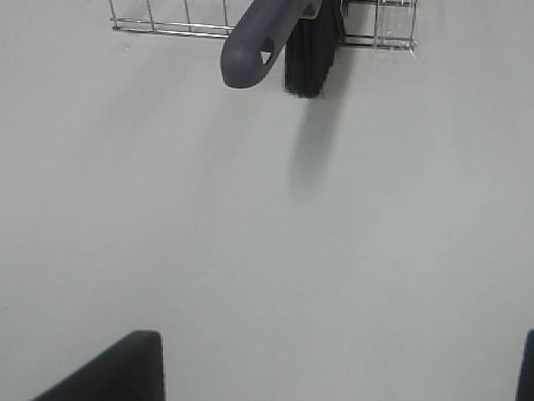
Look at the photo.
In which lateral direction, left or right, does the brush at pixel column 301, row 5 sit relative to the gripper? Going by the photo, left.
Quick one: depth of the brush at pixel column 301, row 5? 43.5 centimetres or so.
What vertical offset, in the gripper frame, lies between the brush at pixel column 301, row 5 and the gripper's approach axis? 6.9 centimetres up.
